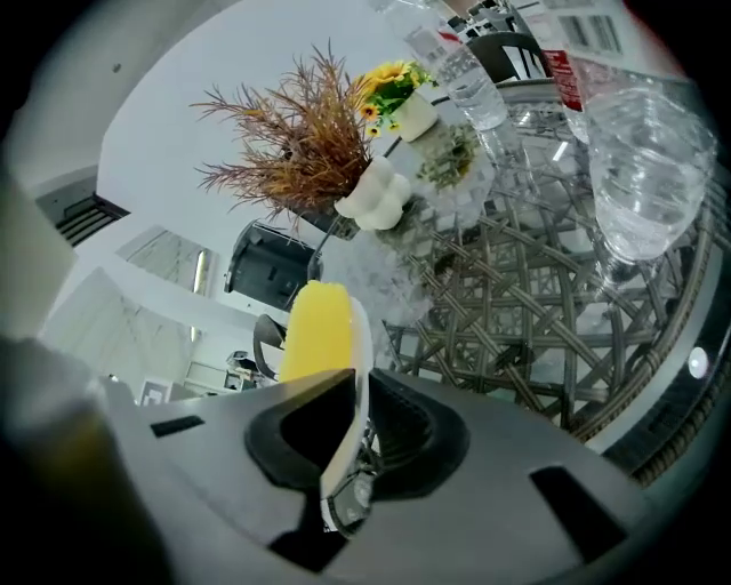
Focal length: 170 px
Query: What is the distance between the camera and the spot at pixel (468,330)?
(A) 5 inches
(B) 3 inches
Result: (A) 5 inches
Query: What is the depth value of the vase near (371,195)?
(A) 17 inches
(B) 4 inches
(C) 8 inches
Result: (C) 8 inches
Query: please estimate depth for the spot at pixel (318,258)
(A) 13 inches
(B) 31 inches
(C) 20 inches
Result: (C) 20 inches
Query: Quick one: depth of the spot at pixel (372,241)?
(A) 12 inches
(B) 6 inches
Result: (A) 12 inches
